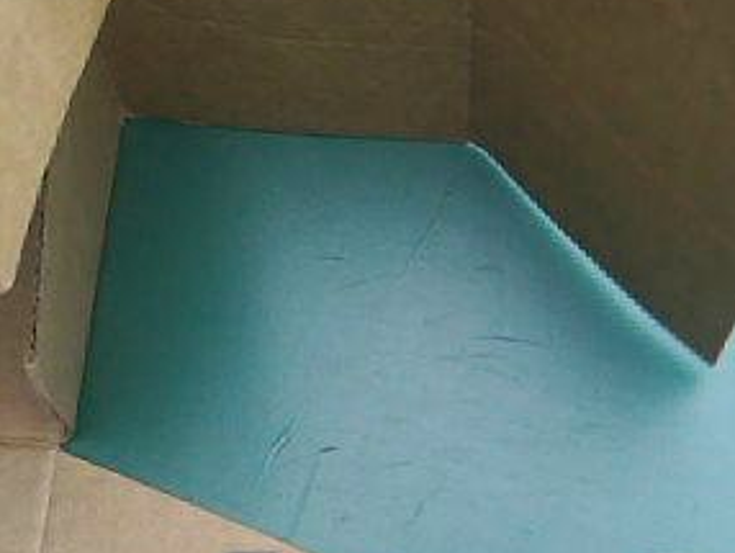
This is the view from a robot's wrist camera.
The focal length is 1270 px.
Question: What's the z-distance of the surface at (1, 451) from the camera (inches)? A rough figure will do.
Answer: approximately 14 in

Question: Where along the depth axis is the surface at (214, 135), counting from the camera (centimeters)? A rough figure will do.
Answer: approximately 38 cm

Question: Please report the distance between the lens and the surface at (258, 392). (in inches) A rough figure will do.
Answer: approximately 14 in

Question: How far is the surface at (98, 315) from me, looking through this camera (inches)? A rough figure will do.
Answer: approximately 14 in

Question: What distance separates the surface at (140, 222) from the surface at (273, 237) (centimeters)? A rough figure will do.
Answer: approximately 4 cm

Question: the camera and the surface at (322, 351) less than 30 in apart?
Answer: yes

